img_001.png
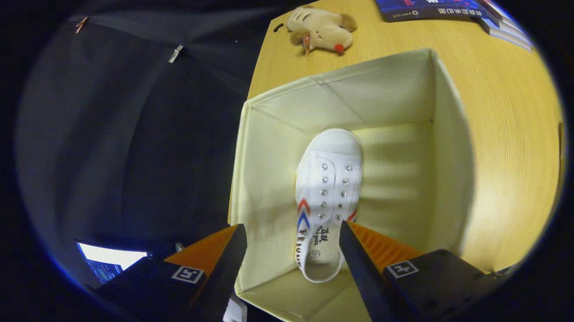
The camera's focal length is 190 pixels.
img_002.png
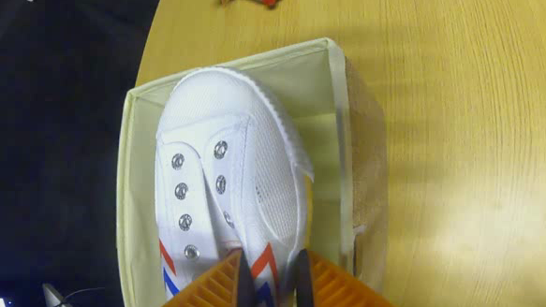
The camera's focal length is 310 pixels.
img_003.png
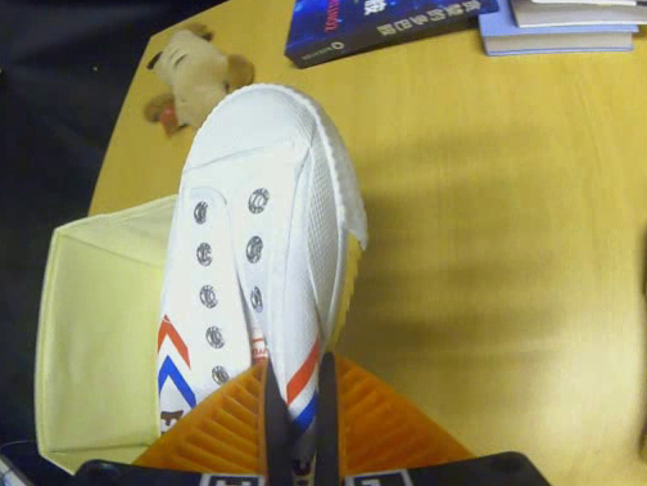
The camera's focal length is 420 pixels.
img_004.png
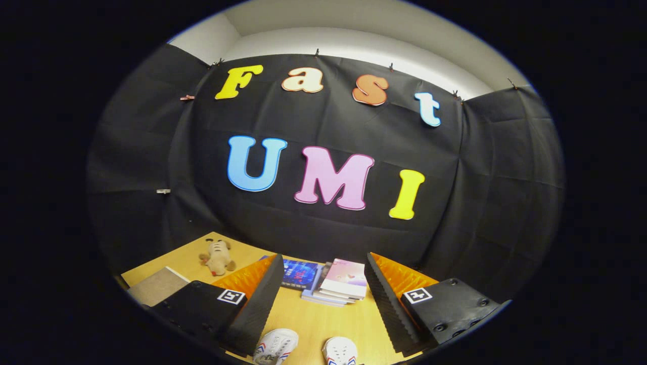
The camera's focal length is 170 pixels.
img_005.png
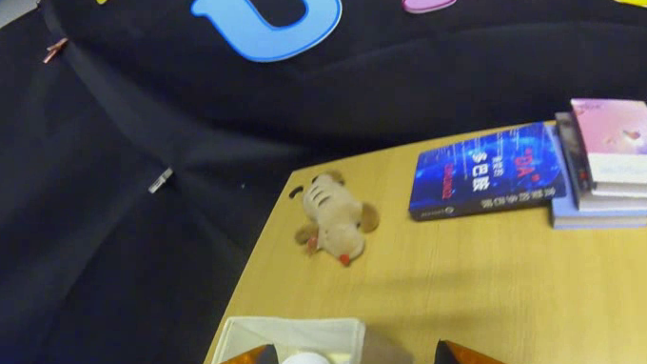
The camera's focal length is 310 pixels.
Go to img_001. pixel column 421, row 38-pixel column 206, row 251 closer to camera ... pixel column 206, row 251
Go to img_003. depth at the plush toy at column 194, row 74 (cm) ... 52
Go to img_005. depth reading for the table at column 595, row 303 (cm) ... 25
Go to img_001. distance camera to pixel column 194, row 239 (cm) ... 74
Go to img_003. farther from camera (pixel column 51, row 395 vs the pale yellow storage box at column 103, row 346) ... pale yellow storage box at column 103, row 346
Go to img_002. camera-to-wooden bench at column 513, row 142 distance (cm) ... 24
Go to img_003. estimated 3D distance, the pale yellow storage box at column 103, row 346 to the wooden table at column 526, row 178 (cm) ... 45
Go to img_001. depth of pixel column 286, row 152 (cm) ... 23
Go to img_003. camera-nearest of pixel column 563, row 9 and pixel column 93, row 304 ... pixel column 563, row 9
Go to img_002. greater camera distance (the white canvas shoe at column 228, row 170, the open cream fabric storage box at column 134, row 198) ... open cream fabric storage box
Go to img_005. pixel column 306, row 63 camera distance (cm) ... 72
